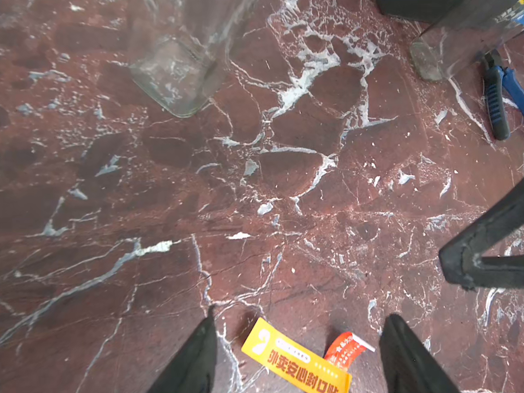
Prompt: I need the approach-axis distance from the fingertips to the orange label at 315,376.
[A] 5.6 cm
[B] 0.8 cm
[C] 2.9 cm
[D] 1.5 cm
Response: [A]

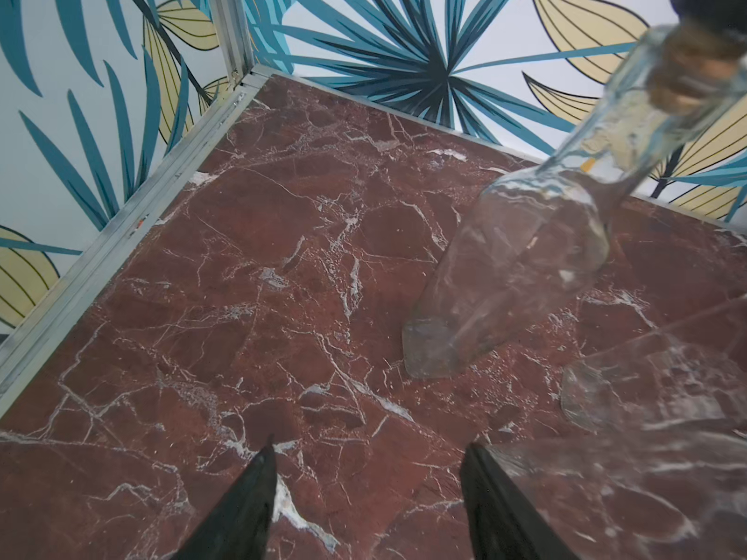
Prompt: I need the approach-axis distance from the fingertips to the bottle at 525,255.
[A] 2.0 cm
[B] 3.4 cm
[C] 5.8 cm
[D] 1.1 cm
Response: [C]

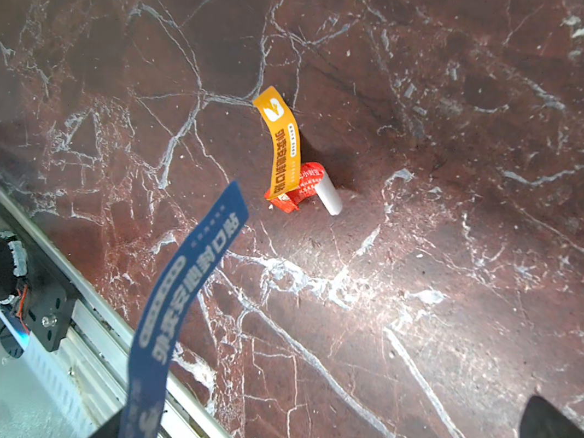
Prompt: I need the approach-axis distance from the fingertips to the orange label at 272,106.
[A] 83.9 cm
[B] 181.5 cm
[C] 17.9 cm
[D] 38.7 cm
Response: [C]

